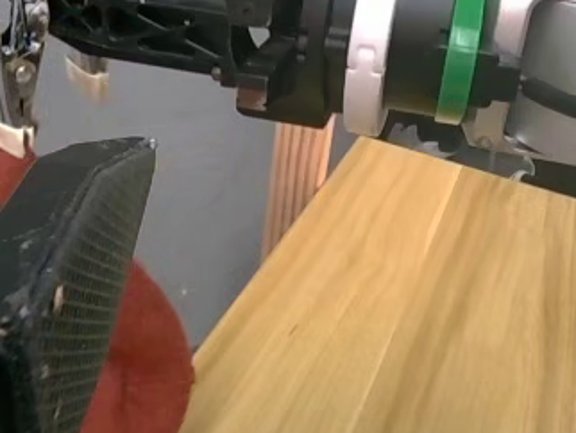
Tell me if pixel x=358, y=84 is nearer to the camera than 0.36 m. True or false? True
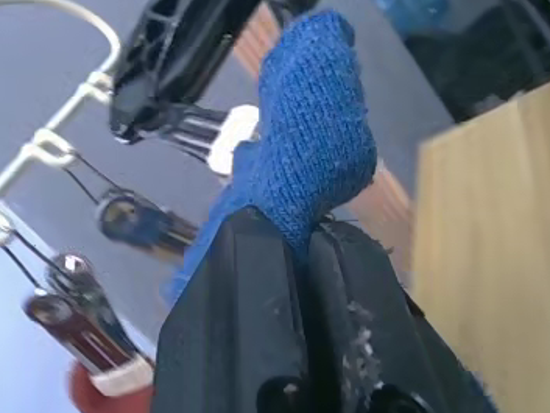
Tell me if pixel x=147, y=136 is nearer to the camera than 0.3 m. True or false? True
